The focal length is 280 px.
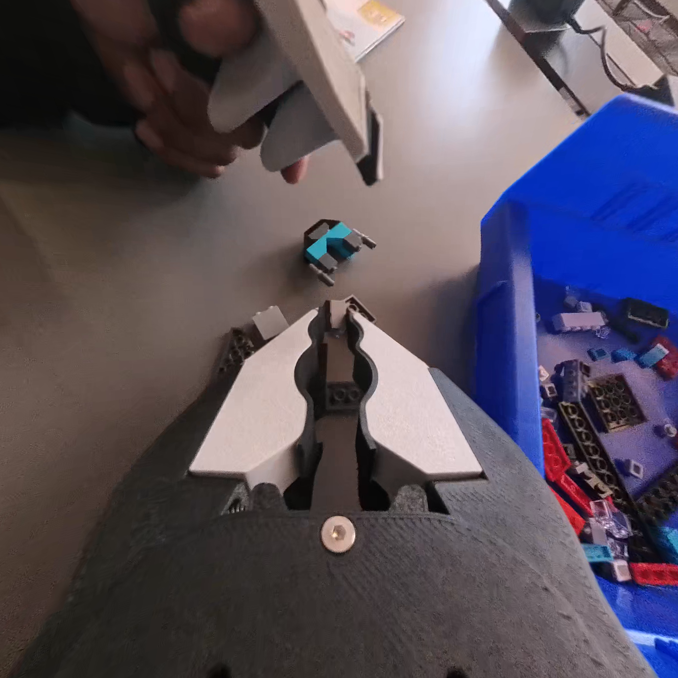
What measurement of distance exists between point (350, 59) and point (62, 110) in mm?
234

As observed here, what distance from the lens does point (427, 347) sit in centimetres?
18.4

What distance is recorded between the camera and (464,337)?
7.52 inches

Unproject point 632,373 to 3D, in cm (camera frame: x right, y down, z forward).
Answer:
(20.3, 2.4, 19.7)

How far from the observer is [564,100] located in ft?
0.990

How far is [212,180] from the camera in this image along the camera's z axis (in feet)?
0.663

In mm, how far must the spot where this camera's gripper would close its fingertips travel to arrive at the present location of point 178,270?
105

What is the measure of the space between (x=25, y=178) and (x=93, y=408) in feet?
0.524

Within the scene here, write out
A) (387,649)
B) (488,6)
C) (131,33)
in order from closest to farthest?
(387,649) < (131,33) < (488,6)

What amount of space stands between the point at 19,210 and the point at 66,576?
0.203 m

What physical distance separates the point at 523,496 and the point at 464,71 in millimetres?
389

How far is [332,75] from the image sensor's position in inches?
3.62

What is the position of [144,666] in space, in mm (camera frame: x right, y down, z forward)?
(-25, 43, 37)

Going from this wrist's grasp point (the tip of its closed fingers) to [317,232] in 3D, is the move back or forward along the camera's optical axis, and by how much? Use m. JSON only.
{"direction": "forward", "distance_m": 0.028}

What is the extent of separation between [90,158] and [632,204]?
335 mm

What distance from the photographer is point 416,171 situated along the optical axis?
23.3cm

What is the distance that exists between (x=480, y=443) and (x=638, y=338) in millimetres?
221

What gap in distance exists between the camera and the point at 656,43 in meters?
2.126

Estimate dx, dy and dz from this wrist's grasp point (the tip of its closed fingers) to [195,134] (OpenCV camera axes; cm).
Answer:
(-7.7, -9.7, 0.3)

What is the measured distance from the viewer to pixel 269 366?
9.5 cm

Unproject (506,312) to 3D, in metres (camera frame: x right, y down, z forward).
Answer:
(0.084, -0.013, 0.142)

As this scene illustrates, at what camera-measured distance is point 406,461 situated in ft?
0.219

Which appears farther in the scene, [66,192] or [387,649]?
[66,192]

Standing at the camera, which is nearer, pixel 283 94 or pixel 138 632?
pixel 138 632

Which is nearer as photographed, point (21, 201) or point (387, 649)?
point (387, 649)

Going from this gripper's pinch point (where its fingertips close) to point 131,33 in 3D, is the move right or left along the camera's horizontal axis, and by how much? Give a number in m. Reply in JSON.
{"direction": "left", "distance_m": 0.095}

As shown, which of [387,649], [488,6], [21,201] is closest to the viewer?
[387,649]
